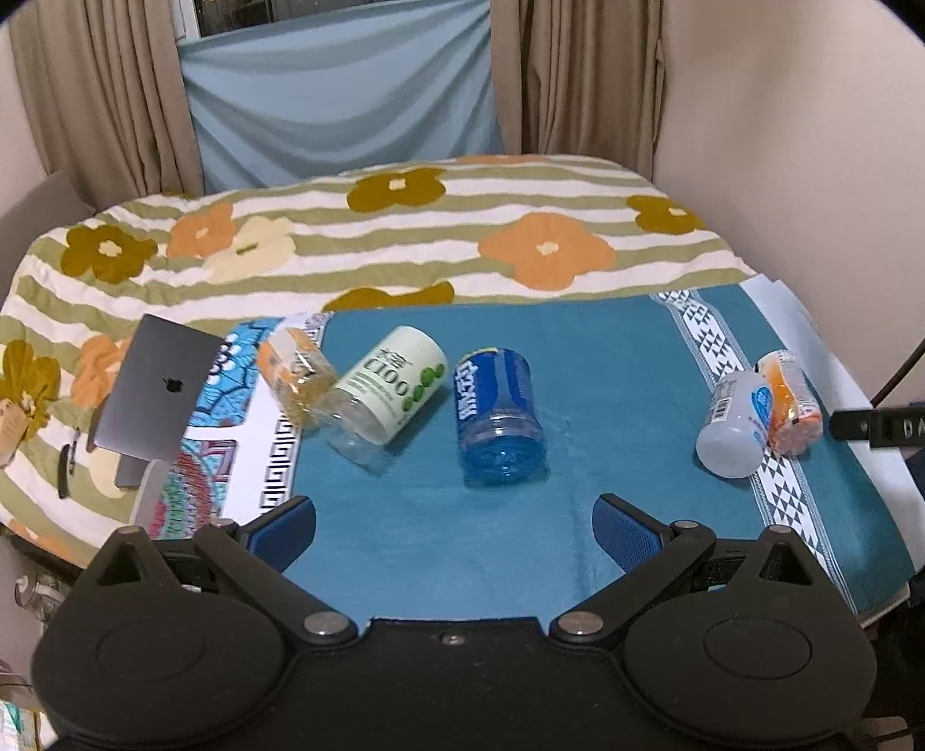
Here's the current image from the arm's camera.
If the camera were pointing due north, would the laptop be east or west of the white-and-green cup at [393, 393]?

west

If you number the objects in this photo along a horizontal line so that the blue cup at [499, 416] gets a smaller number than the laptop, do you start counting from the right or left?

right

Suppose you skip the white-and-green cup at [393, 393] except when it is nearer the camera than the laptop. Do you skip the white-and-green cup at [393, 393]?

no

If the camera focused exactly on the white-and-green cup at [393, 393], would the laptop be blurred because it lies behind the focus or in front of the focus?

behind the focus

